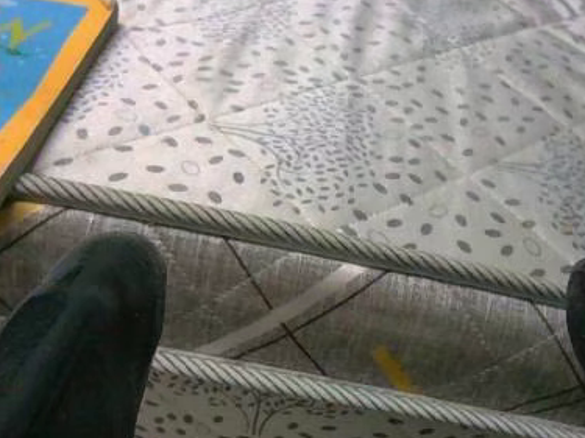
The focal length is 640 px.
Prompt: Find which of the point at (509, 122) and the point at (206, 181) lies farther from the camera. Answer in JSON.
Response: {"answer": "point at (509, 122)"}

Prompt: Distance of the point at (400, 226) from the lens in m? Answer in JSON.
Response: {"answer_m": 0.300}

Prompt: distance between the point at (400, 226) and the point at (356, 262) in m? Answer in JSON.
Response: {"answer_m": 0.032}

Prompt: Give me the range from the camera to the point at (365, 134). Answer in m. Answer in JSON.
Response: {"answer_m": 0.345}

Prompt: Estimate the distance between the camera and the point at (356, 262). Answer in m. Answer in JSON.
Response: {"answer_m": 0.283}

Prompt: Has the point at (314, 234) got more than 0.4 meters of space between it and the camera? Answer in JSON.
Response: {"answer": false}

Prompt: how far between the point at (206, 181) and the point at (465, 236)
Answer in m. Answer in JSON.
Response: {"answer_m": 0.126}

